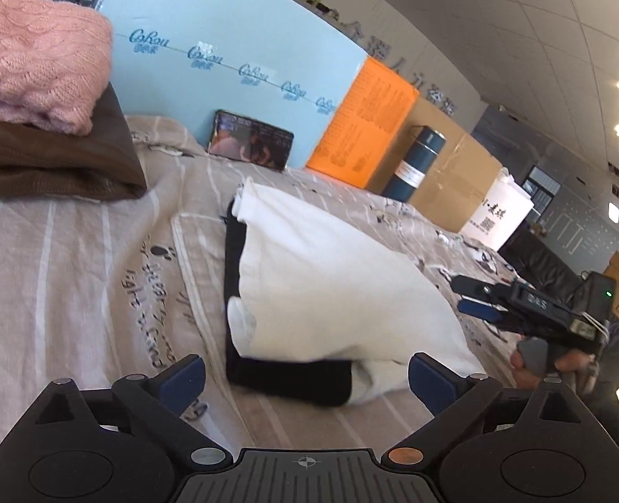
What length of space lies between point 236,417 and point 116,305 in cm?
9.1

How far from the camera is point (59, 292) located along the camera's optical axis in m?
0.15

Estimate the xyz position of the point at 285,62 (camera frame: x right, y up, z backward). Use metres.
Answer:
(-0.037, 0.297, -0.470)

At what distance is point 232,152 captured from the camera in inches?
19.48

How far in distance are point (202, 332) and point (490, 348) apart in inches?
13.56

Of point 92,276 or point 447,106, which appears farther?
point 447,106

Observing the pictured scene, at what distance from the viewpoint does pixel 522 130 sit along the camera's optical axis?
5.01m

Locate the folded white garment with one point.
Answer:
(334, 290)

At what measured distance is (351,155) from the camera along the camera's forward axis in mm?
736

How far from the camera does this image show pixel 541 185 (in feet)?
16.60

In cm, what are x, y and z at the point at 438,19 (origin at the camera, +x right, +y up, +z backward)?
(159.7, 293.8, -327.2)

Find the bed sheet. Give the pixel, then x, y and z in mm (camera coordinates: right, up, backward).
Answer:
(81, 254), at (-144, 1, -179)

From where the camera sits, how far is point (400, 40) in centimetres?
403.3

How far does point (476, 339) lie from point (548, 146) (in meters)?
6.28

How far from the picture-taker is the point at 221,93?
44.2 centimetres

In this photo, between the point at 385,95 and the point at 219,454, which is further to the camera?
the point at 385,95

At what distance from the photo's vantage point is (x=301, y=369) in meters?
0.20

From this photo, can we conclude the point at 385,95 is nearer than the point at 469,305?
No
